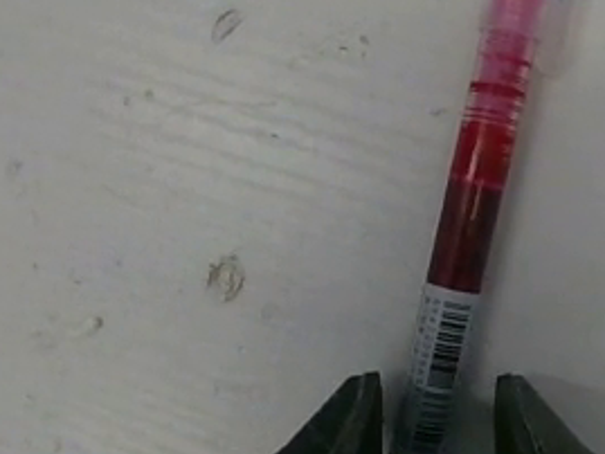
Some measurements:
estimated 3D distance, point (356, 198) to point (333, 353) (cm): 2.8
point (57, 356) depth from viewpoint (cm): 17.2
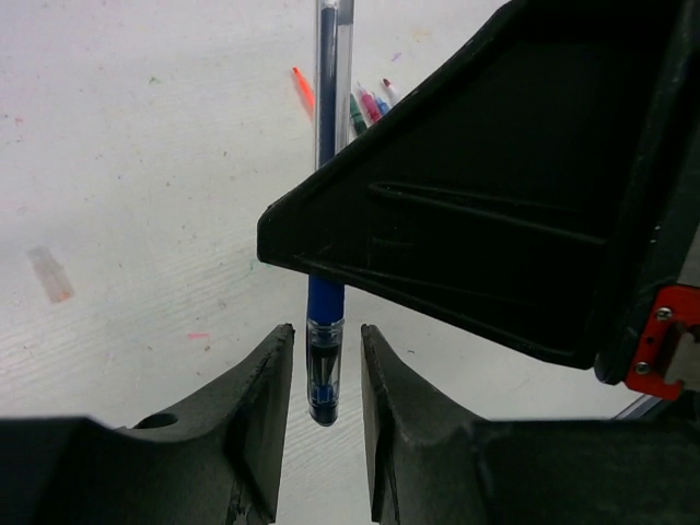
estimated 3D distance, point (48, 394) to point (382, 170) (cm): 24.7
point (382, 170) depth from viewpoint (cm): 9.1
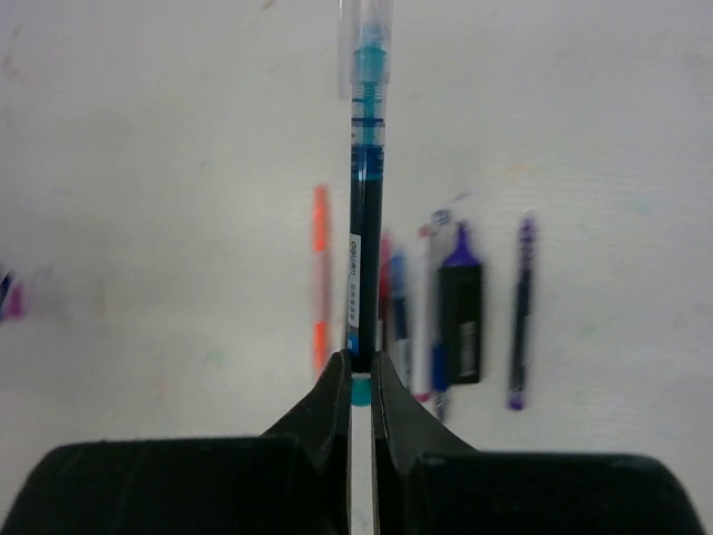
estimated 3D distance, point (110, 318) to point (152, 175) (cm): 12.5
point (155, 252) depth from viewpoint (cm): 34.8
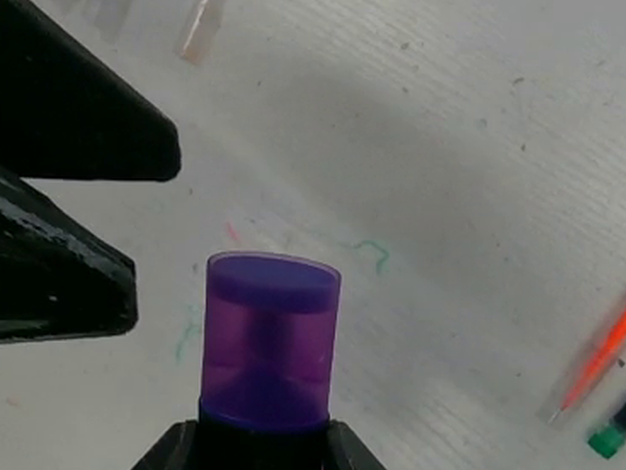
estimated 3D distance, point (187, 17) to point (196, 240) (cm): 9.5
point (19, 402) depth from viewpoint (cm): 32.3
